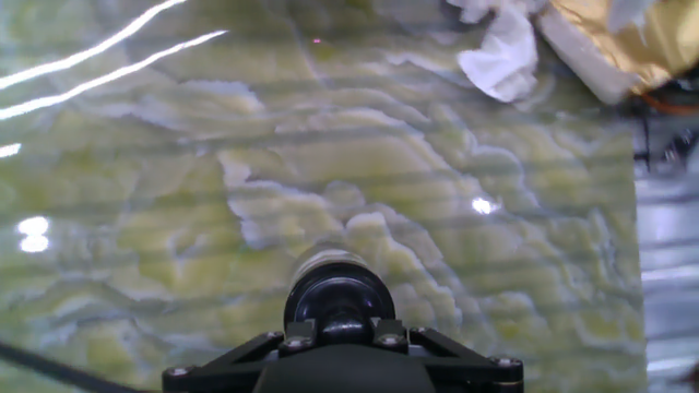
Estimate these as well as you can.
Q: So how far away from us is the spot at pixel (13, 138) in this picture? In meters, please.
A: 0.364 m
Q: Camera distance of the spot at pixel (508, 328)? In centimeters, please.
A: 40.6 cm
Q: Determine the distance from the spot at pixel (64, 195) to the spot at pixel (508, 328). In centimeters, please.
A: 36.1 cm
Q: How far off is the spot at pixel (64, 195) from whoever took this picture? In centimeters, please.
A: 36.9 cm
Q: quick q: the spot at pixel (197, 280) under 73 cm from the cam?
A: yes
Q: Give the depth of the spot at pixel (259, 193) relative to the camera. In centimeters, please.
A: 38.4 cm
